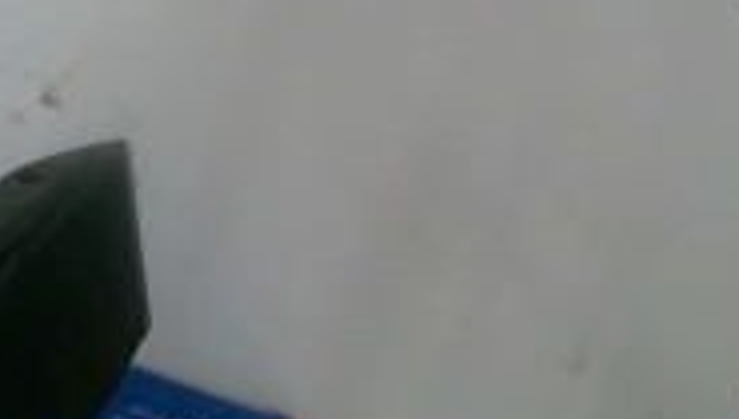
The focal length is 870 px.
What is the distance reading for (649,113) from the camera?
0.272 m

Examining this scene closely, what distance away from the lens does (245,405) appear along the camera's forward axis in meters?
0.312

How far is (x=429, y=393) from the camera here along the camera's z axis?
0.302 metres

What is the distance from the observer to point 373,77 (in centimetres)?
28.2

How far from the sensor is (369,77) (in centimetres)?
28.2

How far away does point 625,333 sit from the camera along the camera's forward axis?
0.946 feet

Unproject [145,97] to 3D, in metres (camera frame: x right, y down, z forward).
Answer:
(-0.075, -0.038, 0.294)

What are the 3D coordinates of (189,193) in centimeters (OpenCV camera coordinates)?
(-6.0, -0.6, 29.9)

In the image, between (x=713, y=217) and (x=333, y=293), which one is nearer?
(x=713, y=217)

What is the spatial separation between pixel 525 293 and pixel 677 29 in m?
0.099

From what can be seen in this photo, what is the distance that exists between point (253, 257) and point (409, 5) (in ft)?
0.327

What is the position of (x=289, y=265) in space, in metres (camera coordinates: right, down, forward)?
(-0.027, 0.018, 0.299)

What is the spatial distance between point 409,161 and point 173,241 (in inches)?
3.38

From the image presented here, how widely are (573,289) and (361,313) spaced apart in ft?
0.234

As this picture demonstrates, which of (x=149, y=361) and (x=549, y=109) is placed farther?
(x=149, y=361)

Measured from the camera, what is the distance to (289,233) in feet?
0.975

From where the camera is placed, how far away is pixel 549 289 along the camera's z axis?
289 millimetres

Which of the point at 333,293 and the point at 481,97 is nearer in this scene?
the point at 481,97

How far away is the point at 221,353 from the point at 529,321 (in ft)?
0.349

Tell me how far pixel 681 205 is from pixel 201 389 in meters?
0.175

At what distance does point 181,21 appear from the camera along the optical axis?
28.7cm
